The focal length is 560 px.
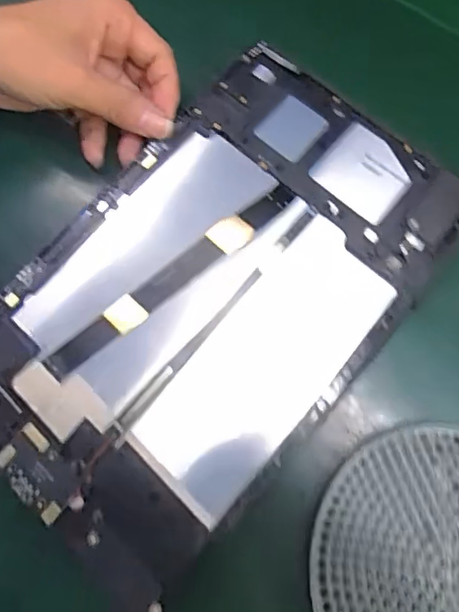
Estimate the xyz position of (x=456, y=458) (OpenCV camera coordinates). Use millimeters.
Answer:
(102, 62, 272)

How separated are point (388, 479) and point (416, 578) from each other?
38 millimetres

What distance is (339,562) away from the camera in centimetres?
27.2

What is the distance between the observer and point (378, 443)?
275 millimetres

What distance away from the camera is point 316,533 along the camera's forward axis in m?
0.273

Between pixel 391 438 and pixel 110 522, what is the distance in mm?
127

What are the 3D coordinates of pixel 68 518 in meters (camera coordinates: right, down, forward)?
(-0.066, 0.082, 0.264)

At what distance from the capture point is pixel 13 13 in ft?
0.831

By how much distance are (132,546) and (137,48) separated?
0.232 metres

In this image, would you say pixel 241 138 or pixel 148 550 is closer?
pixel 148 550

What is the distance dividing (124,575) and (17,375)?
0.095 meters

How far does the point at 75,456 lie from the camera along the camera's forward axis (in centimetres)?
26.8

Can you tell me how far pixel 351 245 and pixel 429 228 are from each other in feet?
0.125

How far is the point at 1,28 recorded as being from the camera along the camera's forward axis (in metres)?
0.254

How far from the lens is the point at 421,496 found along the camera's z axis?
0.272 m

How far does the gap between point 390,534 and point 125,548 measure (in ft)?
0.370

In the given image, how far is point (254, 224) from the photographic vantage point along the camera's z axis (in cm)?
27.7

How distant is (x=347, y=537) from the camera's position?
273 millimetres

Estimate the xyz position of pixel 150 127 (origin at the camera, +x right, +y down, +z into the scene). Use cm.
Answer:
(-4.1, -9.6, 28.2)
